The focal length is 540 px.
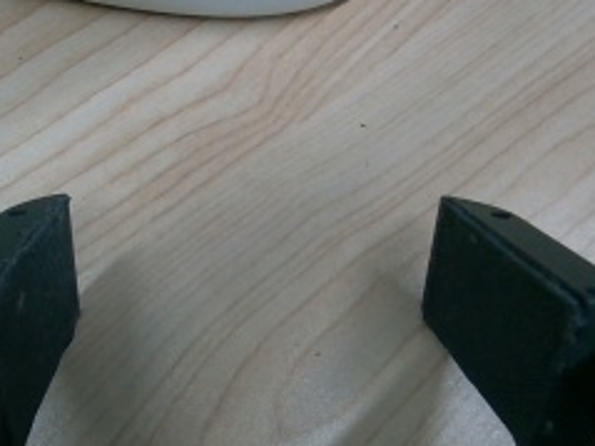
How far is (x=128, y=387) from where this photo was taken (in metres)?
0.095

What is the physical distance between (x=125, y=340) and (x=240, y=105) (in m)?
0.061

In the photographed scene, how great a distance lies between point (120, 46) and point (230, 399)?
0.091 m

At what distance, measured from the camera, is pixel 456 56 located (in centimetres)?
14.6

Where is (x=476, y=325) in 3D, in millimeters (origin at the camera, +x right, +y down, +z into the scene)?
(26, 15, 83)

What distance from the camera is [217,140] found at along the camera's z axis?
12.4cm

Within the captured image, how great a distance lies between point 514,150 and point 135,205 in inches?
3.45

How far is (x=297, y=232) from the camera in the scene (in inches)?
4.55

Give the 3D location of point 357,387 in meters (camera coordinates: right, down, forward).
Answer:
(0.011, 0.031, 0.102)

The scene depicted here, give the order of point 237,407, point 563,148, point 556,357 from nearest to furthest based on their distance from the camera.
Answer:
point 556,357, point 237,407, point 563,148

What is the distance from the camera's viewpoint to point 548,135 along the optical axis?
13.8 cm

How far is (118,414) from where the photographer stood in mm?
93

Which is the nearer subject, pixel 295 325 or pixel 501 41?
pixel 295 325

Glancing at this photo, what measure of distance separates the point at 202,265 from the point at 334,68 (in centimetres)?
6.2

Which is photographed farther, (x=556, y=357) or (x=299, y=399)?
(x=299, y=399)

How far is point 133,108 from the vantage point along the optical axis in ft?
0.409

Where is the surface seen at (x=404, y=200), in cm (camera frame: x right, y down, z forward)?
(2.3, -0.5, 12.3)

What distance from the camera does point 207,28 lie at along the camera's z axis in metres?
0.139

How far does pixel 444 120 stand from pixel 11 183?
0.101 metres

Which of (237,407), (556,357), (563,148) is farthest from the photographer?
(563,148)

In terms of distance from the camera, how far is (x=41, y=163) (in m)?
0.114

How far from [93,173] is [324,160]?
0.170 ft

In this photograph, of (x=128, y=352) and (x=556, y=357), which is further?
(x=128, y=352)
